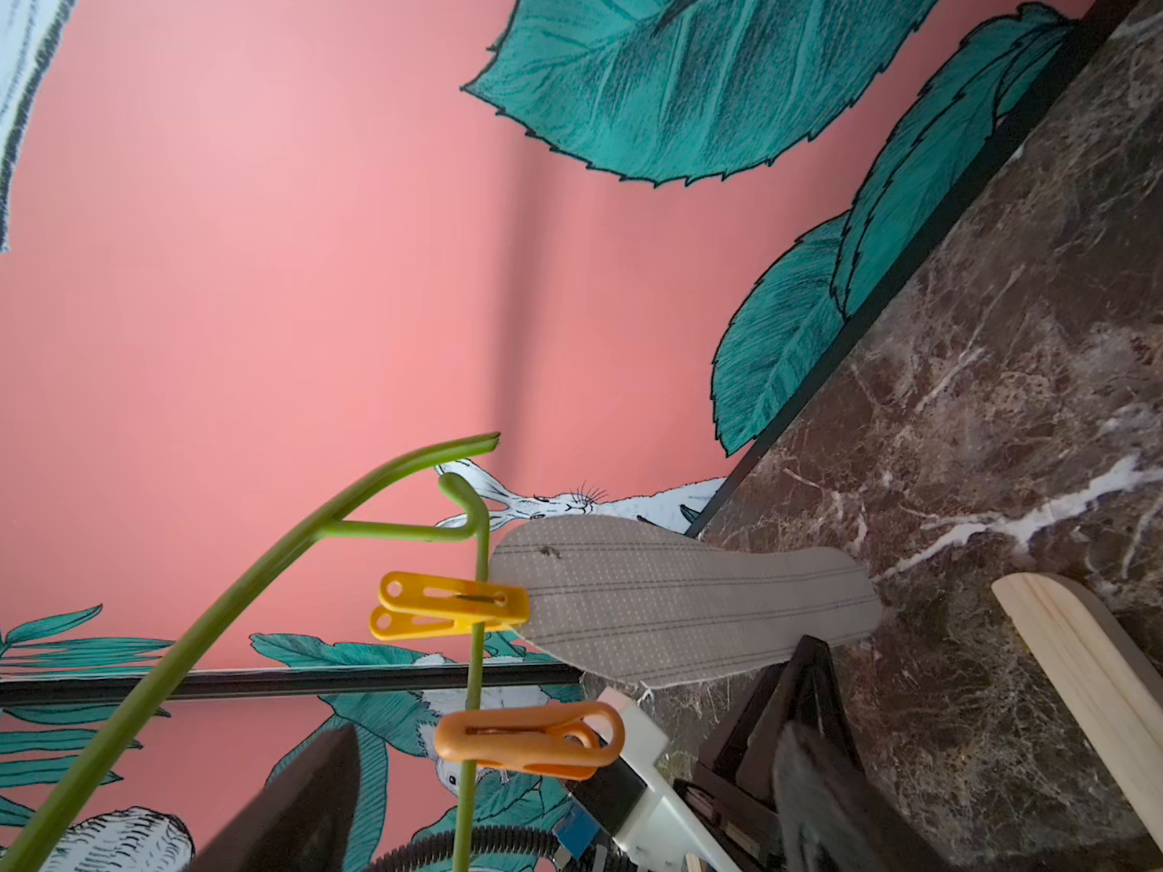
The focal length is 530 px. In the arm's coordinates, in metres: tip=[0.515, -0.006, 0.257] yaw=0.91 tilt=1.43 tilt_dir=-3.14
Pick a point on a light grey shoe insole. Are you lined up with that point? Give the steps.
Light grey shoe insole: pixel (670, 610)
Where the gripper would land, going straight down: right of the picture
Gap right in the picture: about -0.122 m
Gap up in the picture: about 0.044 m
Picture right, in the arm's axes = (cos(yaw), sin(yaw)) = (cos(0.91), sin(0.91)) = (0.614, 0.790)
Picture up, in the arm's axes = (-sin(yaw), cos(yaw)) = (-0.790, 0.614)
Move = gap right * picture right + gap up * picture up = -0.122 * (0.614, 0.790) + 0.044 * (-0.790, 0.614) = (-0.110, -0.069) m
Goal = tip + move = (0.515, -0.006) + (-0.110, -0.069) = (0.405, -0.075) m
Distance to move = sqrt((-0.110)^2 + (-0.069)^2) = 0.130 m
Lined up (within 0.02 m)? 0.130 >= 0.02, so no
